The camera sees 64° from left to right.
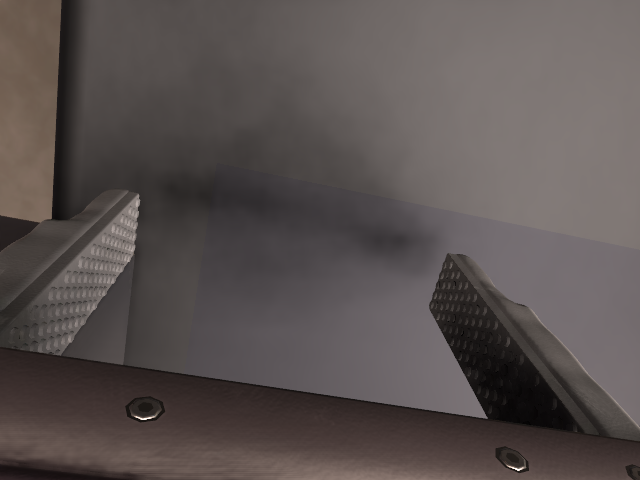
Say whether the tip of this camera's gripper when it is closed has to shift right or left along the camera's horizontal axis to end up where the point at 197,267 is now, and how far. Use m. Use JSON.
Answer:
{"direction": "left", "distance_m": 0.041}

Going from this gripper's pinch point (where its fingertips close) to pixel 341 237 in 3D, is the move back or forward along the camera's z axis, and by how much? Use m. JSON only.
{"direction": "forward", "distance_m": 0.025}

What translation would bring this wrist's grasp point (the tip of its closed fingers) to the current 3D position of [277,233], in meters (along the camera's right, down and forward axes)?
(-0.008, -0.008, 0.023)

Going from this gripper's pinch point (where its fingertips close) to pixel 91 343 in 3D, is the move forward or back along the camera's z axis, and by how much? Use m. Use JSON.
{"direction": "back", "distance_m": 0.023}

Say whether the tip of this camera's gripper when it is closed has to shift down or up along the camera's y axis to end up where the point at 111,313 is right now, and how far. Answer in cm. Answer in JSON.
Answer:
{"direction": "down", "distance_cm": 2.1}

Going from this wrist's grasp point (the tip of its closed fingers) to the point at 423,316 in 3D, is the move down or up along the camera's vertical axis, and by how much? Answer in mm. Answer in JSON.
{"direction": "down", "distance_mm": 29}

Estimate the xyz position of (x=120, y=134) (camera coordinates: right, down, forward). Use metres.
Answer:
(-0.075, -0.040, 0.191)

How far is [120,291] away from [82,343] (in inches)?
1.45

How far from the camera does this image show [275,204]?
204 mm

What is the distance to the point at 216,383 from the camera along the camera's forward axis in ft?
0.238

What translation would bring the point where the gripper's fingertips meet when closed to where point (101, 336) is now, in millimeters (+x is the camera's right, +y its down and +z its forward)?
(-64, 28, -12)

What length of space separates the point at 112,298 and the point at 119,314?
0.017m

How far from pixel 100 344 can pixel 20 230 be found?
0.173 feet

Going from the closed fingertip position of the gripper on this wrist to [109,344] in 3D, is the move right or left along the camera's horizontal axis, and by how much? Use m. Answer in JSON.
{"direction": "left", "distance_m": 0.067}

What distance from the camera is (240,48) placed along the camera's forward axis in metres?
0.183

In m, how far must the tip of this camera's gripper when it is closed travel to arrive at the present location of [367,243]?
0.040

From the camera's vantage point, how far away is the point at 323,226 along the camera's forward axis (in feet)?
0.684

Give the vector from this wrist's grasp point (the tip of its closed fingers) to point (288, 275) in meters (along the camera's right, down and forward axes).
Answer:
(-0.003, 0.010, 0.030)

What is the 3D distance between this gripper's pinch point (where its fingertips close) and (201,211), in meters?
0.045

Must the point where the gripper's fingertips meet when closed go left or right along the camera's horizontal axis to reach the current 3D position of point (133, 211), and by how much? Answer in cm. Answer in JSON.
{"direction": "left", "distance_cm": 5.2}
